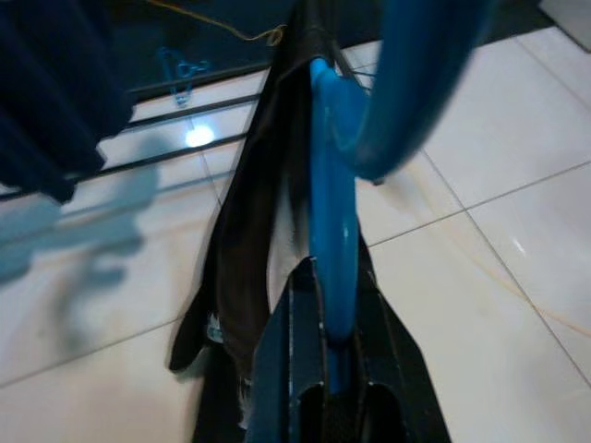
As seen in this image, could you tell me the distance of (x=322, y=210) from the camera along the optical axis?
0.073 m

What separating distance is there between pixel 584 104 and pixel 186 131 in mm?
1208

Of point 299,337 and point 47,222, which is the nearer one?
point 299,337

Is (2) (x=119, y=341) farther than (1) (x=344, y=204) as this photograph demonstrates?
Yes

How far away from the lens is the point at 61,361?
2.339 ft

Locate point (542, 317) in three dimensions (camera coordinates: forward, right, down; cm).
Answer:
(82.8, 55.1, 23.0)

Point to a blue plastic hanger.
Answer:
(331,232)

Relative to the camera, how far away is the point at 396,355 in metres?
0.068

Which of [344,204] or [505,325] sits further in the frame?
[505,325]

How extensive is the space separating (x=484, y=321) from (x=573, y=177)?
20.43 inches

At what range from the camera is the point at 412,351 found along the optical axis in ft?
0.228

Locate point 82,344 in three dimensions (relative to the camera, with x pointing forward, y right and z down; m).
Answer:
(0.730, -0.420, 0.255)

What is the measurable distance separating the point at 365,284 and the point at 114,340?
0.807 metres

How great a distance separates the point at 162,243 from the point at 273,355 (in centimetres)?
83.4

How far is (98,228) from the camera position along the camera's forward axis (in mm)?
840

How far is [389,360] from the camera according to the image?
0.219 feet

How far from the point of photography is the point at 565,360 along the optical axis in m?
0.789

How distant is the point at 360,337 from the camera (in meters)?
0.071
